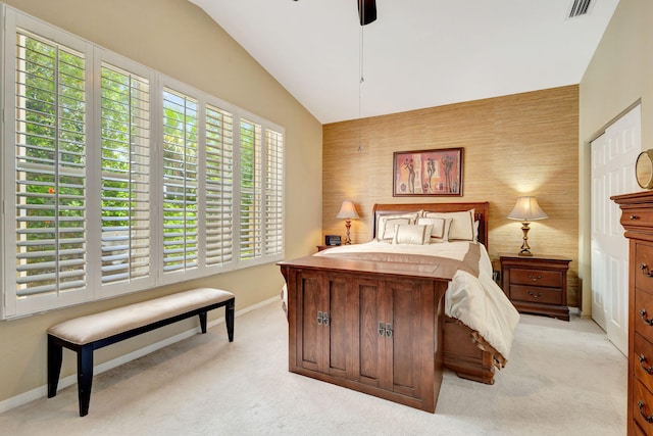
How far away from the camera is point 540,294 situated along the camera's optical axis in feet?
12.1

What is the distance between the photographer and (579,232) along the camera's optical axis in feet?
12.6

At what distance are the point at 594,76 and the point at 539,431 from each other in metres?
3.63

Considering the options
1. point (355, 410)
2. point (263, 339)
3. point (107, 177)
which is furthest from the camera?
point (263, 339)

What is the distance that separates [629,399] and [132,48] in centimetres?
395

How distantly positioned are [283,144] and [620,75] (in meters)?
3.67

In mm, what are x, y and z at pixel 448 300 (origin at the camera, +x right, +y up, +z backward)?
(879, -596, -2172)

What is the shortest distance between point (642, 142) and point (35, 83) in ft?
14.4

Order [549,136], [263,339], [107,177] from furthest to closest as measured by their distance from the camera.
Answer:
[549,136], [263,339], [107,177]

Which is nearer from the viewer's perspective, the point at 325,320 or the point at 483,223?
the point at 325,320

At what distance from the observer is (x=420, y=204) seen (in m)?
4.70

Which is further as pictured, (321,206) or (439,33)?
(321,206)

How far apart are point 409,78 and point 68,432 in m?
4.60

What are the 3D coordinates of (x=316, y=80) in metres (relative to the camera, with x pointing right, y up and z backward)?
(-0.14, 1.94, -4.23)

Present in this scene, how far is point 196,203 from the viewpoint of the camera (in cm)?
309

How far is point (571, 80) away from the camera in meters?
3.77

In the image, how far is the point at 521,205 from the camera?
386cm

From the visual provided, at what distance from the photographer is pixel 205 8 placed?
3205 mm

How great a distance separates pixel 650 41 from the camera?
7.14 feet

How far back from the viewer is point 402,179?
4.88 meters

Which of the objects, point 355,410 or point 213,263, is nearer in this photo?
point 355,410

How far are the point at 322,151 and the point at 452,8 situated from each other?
3.08 metres

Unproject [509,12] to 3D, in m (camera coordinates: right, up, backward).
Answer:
(1.74, 1.95, -2.87)
